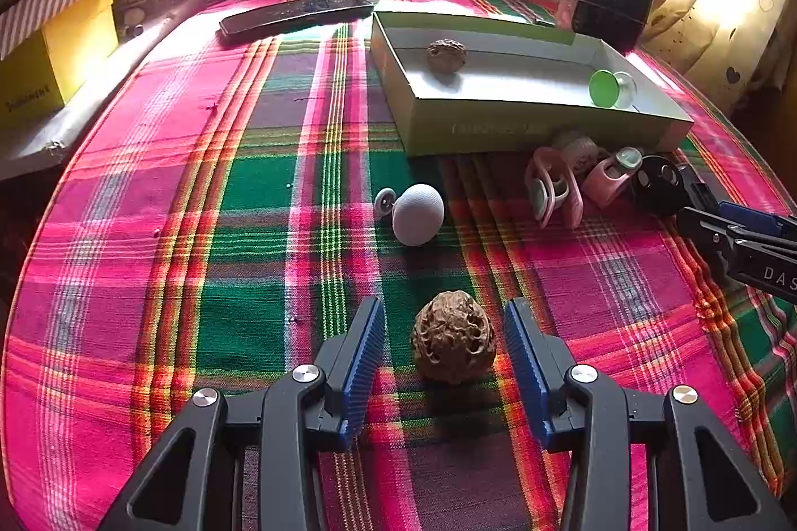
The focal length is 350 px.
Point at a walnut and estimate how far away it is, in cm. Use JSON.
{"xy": [452, 337], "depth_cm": 9.9}
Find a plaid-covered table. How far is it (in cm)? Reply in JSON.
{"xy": [159, 201], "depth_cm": 13.5}
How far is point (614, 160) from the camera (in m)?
0.187
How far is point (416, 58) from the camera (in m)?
0.259
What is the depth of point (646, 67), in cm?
41.7
